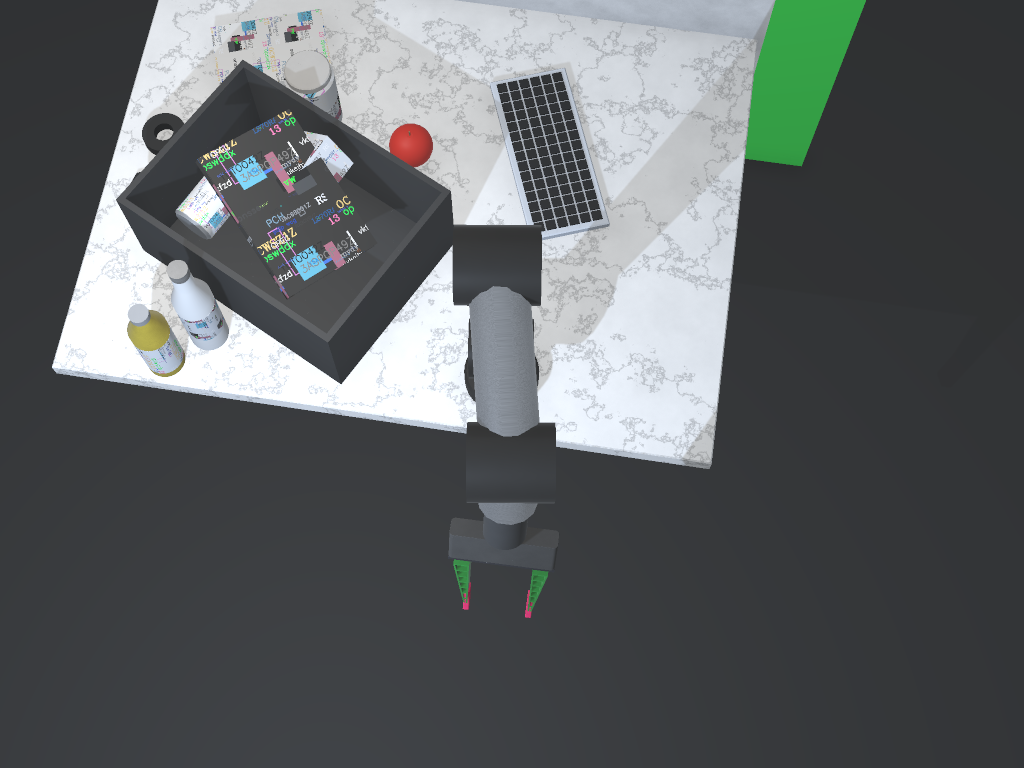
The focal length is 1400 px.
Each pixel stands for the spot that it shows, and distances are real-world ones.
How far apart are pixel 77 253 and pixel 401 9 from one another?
120.3cm

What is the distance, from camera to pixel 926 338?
10.380 ft

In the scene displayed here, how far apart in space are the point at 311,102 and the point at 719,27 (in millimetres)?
706

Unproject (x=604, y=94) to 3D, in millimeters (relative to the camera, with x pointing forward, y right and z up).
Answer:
(2357, 155, 486)

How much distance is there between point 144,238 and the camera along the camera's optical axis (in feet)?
7.164

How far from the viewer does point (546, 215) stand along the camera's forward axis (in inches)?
88.88

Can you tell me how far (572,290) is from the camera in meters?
2.229

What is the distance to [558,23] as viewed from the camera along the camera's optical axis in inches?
94.77

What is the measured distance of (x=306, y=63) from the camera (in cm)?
220.8

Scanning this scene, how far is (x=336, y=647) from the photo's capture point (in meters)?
2.916

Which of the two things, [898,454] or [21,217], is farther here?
[21,217]

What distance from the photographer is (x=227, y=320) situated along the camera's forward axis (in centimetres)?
221.0

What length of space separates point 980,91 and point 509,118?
5.199 feet

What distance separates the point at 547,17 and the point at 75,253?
138.8cm

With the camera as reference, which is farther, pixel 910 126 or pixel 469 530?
pixel 910 126

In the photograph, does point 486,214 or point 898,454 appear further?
point 898,454

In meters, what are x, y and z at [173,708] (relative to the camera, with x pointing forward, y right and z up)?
(2.872, -0.692, -0.664)
